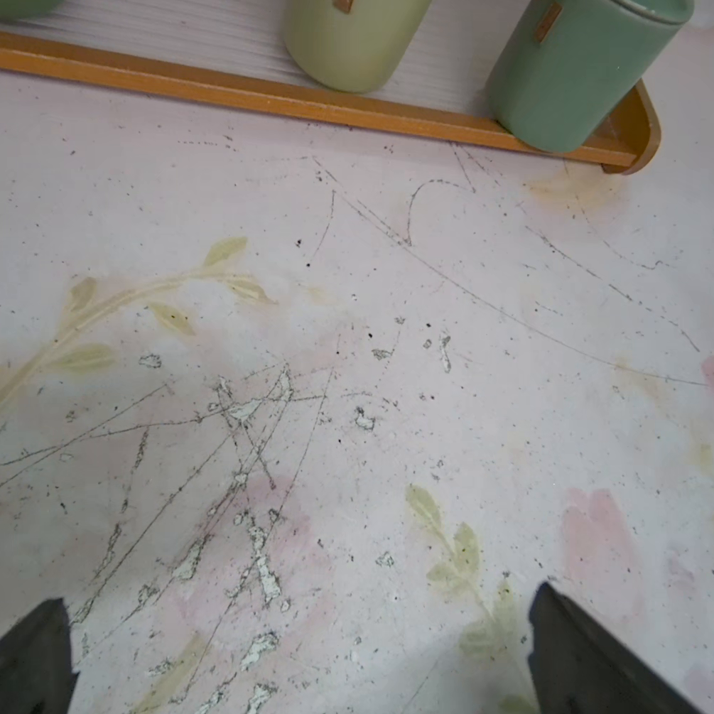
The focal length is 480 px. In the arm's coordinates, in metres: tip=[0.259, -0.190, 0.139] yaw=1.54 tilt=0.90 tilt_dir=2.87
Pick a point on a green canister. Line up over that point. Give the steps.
Green canister: pixel (609, 7)
Where the gripper would land: (223, 595)
Gap right in the image ≈ 0.168 m
Gap up in the image ≈ 0.260 m
Image right, in the arm's axes = (cos(yaw), sin(yaw)) = (cos(1.54), sin(1.54)) = (0.031, 1.000)
Image up, in the arm's axes = (-sin(yaw), cos(yaw)) = (-1.000, 0.031)
Move = gap right · image right + gap up · image up = 0.168 · (0.031, 1.000) + 0.260 · (-1.000, 0.031) = (-0.255, 0.176) m
Goal = tip + move = (0.259, -0.190) + (-0.255, 0.176) = (0.004, -0.014) m
Length of the move = √((-0.255)² + 0.176²) = 0.310 m
Lined up already (within 0.02 m)? 0.310 ≥ 0.02, so no
